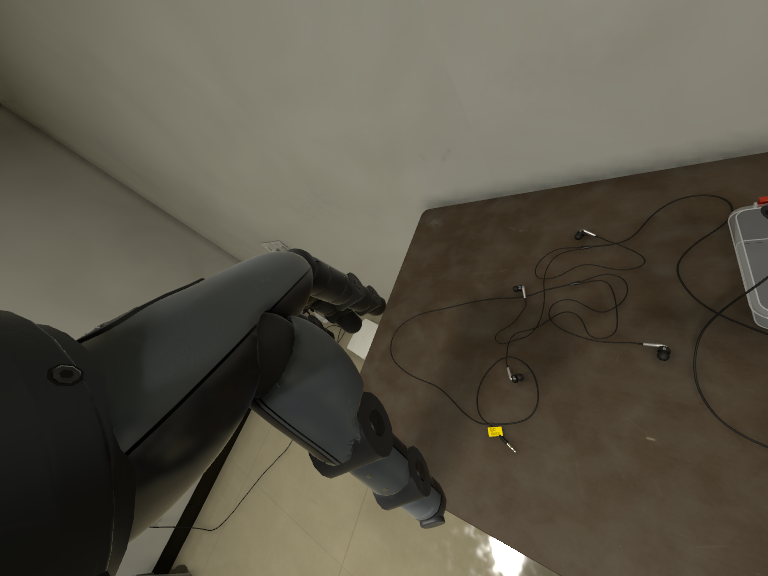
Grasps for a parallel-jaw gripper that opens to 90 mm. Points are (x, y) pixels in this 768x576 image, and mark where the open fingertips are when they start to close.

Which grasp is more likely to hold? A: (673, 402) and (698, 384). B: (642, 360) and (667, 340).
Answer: B

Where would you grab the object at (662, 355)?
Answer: [[643, 361], [664, 339]]

